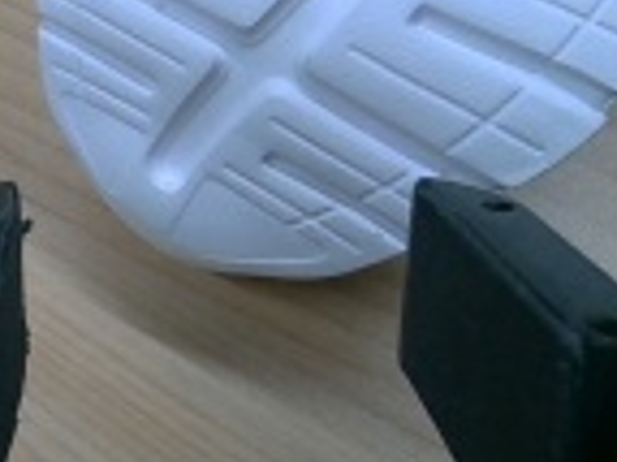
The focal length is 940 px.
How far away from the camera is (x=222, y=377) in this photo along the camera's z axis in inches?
6.86

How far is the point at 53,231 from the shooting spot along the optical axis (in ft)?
0.59

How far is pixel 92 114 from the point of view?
0.501ft

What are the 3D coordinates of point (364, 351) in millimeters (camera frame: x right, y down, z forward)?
(9, 22, 179)

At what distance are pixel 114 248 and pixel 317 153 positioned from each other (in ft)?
0.18

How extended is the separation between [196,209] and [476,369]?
0.07 meters

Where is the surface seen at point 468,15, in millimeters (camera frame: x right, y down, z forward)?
(22, -31, 138)

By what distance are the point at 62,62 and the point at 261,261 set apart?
0.152 feet

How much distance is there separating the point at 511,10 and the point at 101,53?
0.206ft

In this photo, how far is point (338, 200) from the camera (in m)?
0.15

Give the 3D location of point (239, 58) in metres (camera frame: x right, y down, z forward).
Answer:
(-0.011, -0.027, 0.146)

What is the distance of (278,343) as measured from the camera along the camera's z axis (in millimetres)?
178

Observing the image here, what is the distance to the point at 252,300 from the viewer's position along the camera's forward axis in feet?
0.59

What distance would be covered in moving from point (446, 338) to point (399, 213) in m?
0.05

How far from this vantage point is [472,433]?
9.4 cm

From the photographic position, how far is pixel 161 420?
170 millimetres

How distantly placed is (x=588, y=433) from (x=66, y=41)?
10.6cm

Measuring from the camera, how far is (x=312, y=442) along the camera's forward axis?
17.3 centimetres
